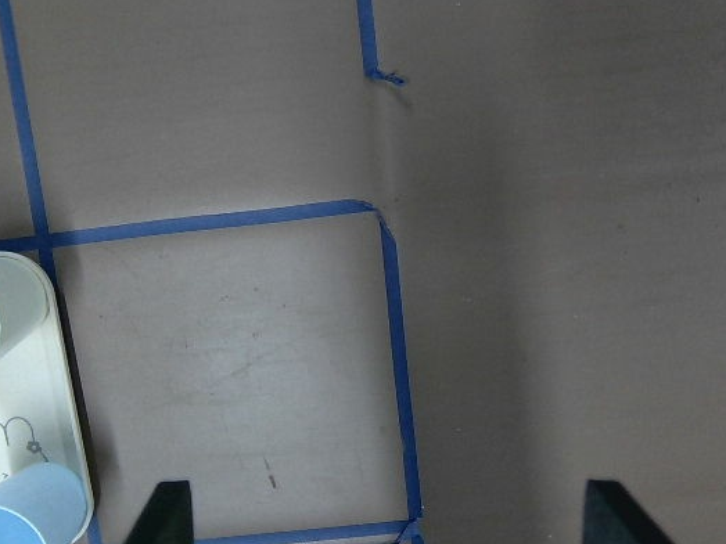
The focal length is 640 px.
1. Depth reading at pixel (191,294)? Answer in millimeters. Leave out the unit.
453
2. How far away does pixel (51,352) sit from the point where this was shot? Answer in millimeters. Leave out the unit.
457
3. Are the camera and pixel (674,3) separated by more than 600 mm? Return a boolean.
false
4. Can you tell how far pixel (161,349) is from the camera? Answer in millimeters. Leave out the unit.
459
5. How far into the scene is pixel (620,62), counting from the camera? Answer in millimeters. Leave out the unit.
431
